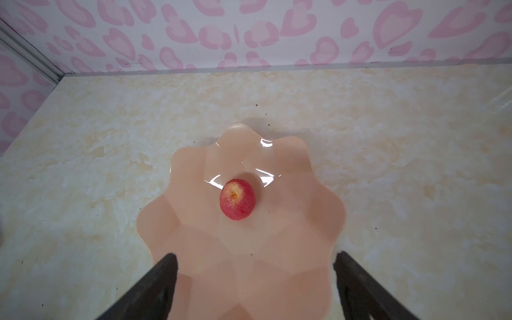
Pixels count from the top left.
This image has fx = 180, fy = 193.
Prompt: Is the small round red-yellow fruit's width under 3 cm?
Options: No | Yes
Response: No

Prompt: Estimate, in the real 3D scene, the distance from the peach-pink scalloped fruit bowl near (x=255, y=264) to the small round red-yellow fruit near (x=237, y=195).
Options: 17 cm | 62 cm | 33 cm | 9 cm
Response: 9 cm

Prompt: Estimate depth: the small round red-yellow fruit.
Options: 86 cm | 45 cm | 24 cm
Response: 24 cm

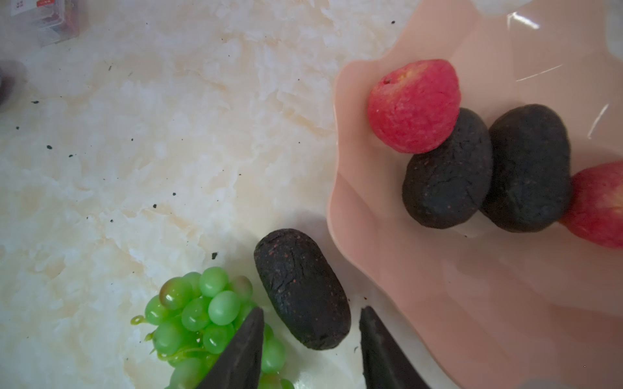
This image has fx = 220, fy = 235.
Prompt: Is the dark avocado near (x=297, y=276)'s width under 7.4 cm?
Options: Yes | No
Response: Yes

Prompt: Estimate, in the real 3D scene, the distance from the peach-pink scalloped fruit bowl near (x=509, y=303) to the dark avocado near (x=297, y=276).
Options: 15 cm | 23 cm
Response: 15 cm

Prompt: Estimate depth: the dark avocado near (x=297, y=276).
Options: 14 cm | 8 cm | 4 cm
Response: 14 cm

